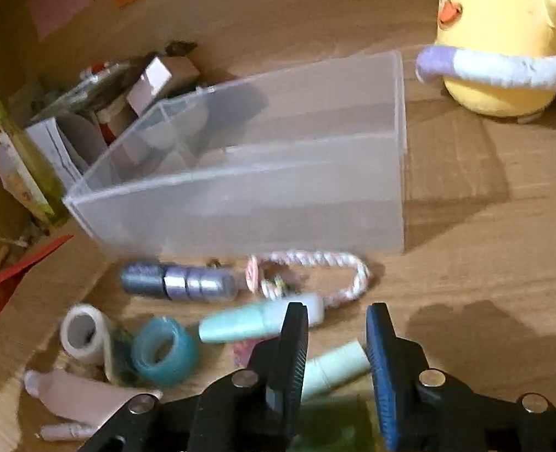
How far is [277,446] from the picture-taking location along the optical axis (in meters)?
0.065

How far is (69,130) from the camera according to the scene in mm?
339

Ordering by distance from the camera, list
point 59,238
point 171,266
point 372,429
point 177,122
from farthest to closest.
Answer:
1. point 59,238
2. point 177,122
3. point 171,266
4. point 372,429

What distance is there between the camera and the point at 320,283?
0.196 metres

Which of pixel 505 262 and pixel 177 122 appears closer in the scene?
pixel 505 262

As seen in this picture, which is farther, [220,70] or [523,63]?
[220,70]

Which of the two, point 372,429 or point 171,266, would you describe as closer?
point 372,429

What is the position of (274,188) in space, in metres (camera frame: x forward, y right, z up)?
(0.176, -0.002, 0.019)

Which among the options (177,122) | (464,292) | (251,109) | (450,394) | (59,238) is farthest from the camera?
(59,238)

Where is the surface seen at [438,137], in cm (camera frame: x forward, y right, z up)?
(26.3, 13.7, 7.8)

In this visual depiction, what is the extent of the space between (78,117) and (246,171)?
0.309 meters

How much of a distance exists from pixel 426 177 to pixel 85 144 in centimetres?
38.1

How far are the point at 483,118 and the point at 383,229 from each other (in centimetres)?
18.7

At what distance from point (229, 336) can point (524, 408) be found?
5.92 inches

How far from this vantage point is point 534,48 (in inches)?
6.63

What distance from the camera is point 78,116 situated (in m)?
0.348

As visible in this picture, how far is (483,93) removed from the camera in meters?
0.217

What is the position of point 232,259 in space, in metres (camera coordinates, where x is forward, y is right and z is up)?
(0.237, -0.032, -0.023)

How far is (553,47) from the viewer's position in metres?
0.163

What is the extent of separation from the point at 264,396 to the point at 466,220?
0.172 meters

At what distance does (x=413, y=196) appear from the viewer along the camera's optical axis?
22.1 cm

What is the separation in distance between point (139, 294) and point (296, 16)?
1.106ft

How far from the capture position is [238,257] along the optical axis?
237 millimetres
